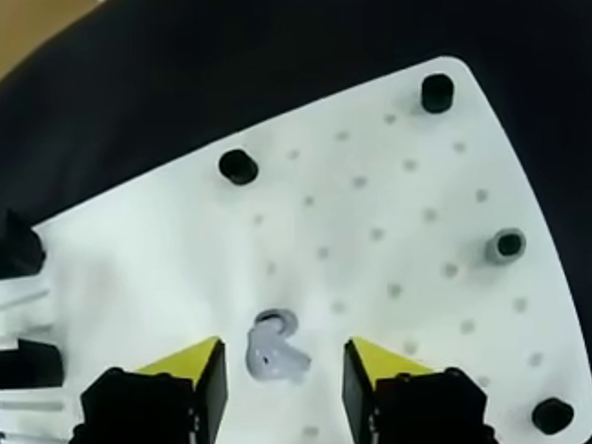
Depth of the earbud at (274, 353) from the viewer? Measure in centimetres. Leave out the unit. 10.7
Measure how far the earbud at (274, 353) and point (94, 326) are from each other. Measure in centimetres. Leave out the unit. 10.0
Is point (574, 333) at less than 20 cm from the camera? Yes
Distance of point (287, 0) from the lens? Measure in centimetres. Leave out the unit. 17.9
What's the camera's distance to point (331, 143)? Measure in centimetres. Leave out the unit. 14.5
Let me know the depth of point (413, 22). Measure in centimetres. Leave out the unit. 15.5
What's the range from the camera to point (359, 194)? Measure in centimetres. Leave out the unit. 13.7
